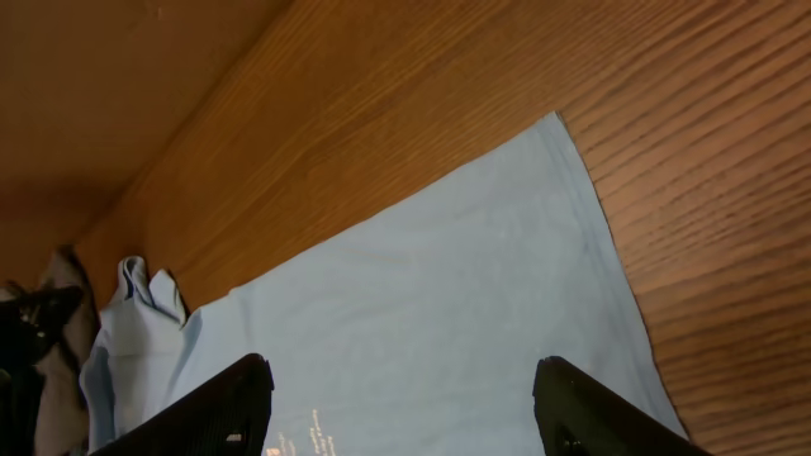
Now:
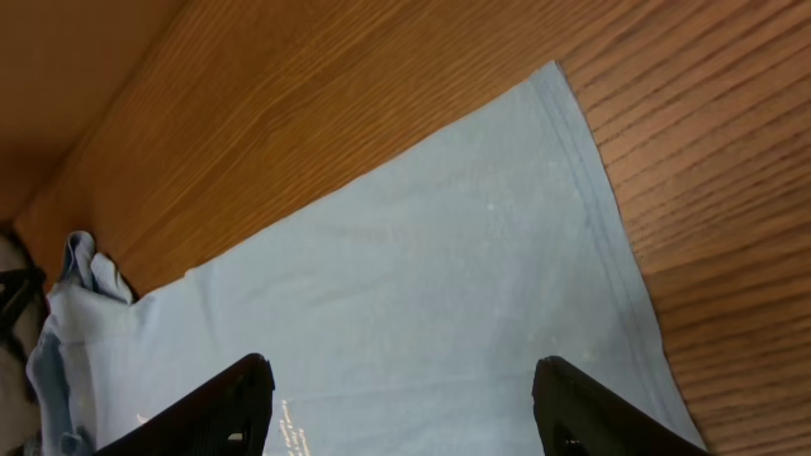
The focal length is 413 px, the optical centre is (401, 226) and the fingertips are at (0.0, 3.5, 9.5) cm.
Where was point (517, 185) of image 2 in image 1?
[525, 216]
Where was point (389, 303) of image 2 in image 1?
[410, 320]
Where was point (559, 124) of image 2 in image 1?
[560, 164]
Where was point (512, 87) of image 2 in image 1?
[520, 132]
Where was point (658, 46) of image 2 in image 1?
[642, 100]
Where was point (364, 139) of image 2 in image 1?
[392, 176]
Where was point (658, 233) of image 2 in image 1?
[647, 258]
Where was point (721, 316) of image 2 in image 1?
[703, 330]
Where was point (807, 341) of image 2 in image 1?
[778, 353]
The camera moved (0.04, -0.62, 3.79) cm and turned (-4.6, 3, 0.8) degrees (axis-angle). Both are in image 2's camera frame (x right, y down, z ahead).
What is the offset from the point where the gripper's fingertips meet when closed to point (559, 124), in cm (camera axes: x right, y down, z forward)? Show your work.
Same point in image 1: (560, 164)
Lens distortion: small
Without the rotation = (560, 164) rotated by (4.6, -3, -0.8) degrees = (537, 129)
Parallax in x = 537 - 559 = -22 px
Pixels from centre = 537 - 401 = 136 px
Depth = (focal length * move right - pixels from centre * move ahead) / parallax = (413 * 0.04 - 136 * 3.79) / (-22) = (16.52 - 515.44) / (-22) = -498.92 / (-22) = 22.7 cm
Right of the camera = (x - centre x) * depth / focal length = (559 - 401) * 22.7 / 413 = 8.7 cm
Down from the camera = (y - centre y) * depth / focal length = (124 - 226) * 22.7 / 413 = -5.6 cm
From the fingertips = (right, down, depth) - fingertips = (8.7, -5.6, 22.7) - (0.0, 3.5, 9.5) = (8.7, -9.1, 13.2) cm
If I closed now, would that point be between the fingertips? no
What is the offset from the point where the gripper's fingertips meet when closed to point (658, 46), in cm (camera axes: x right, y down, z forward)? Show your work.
Same point in image 1: (642, 100)
Lens distortion: small
Without the rotation = (642, 100) rotated by (4.6, -3, -0.8) degrees = (618, 64)
Parallax in x = 618 - 658 = -40 px
Pixels from centre = 618 - 401 = 217 px
Depth = (focal length * move right - pixels from centre * move ahead) / parallax = (413 * 0.04 - 217 * 3.79) / (-40) = (16.52 - 822.43) / (-40) = -805.91 / (-40) = 20.1 cm
Right of the camera: about 12.7 cm
Down from the camera: about -8.9 cm
From the fingertips = (right, down, depth) - fingertips = (12.7, -8.9, 20.1) - (0.0, 3.5, 9.5) = (12.7, -12.4, 10.6) cm
If I closed now, would that point be between the fingertips? no
